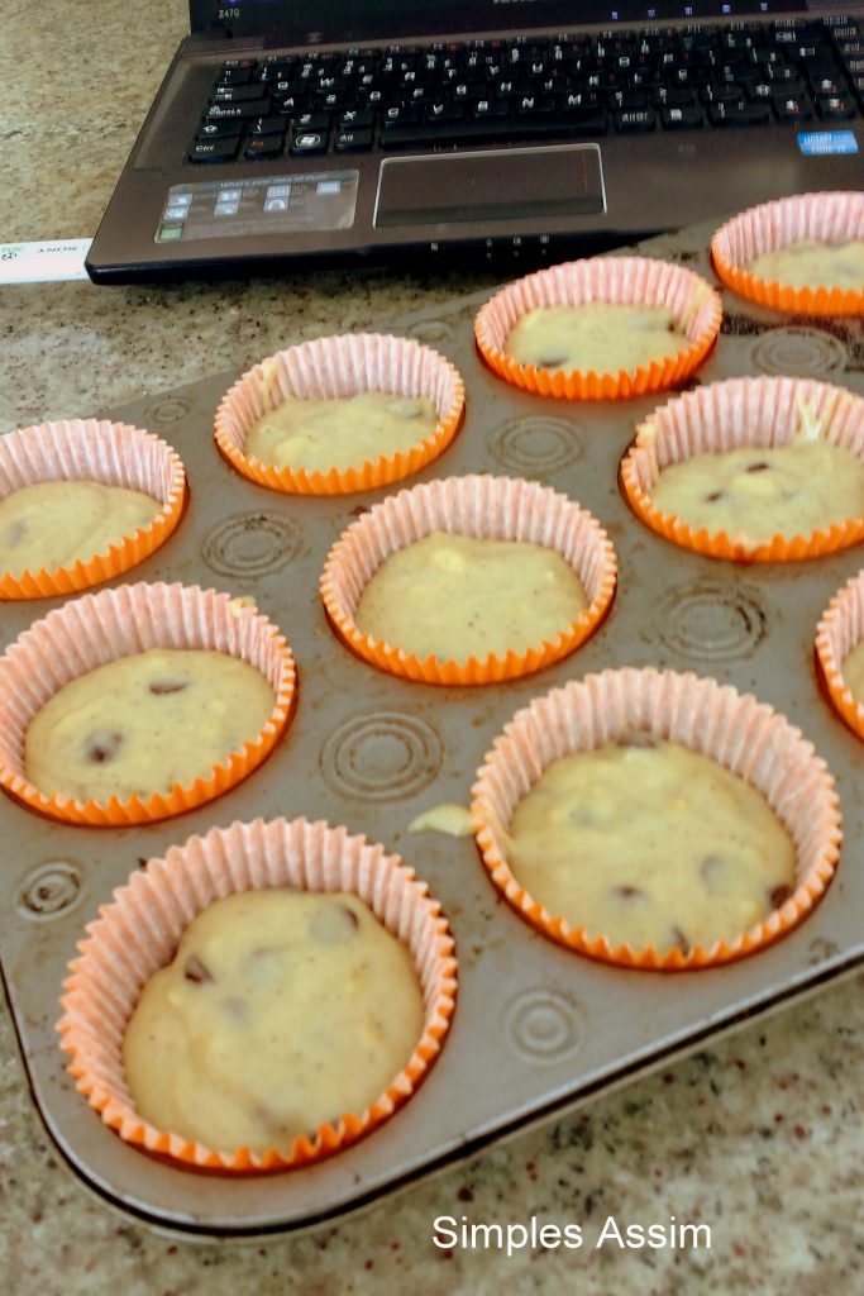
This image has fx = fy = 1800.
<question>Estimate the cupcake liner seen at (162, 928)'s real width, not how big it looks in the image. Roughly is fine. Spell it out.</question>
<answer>Seven centimetres.</answer>
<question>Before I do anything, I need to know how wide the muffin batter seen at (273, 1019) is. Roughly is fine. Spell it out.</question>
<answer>Five centimetres.</answer>
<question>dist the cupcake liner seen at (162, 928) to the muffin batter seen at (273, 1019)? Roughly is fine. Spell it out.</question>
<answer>Three centimetres.</answer>
